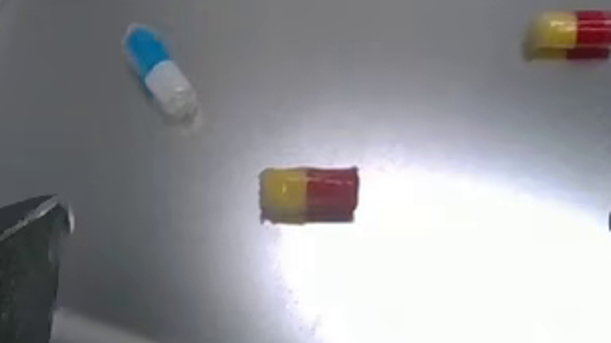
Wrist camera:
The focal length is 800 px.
Measured along its longest side, the red-yellow capsule at [307, 192] is about 0.7 inches.
The red-yellow capsule at [307, 192] and the blue-white capsule at [162, 67] are 1.5 inches apart.
The z-distance from the camera to the red-yellow capsule at [307, 192] is 5.7 inches.
In this image, the depth of the blue-white capsule at [162, 67] is roughly 6.2 inches.
